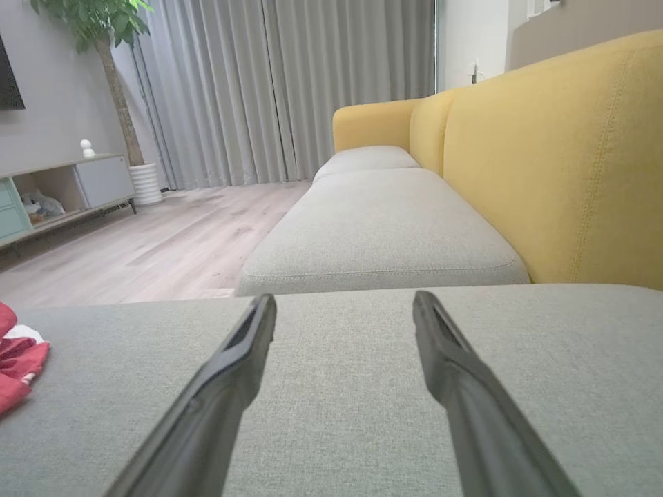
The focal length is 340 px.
What's the difference between how far the surface at x=367, y=80 is and how far the surface at x=154, y=338 is from the camera?
[A] 657 cm
[B] 299 cm
[C] 974 cm
[D] 444 cm
[B] 299 cm
What's the depth of the surface at x=175, y=127 in this frame?
[A] 186 cm
[B] 94 cm
[C] 368 cm
[C] 368 cm
So how far away from us is the surface at x=14, y=177 in this picture?
[A] 353 cm
[B] 220 cm
[B] 220 cm
how far away is the surface at x=308, y=170 from the camera in this shot
[A] 670 cm
[B] 370 cm
[B] 370 cm
Which sits closer to the camera, the surface at x=39, y=181 or the surface at x=492, y=39, in this frame?
[A] the surface at x=492, y=39
[B] the surface at x=39, y=181
[A] the surface at x=492, y=39
Could you work out the distance between the surface at x=14, y=177 and the surface at x=39, y=181?
[A] 19 cm
[B] 32 cm
[C] 11 cm
[D] 7 cm
[A] 19 cm
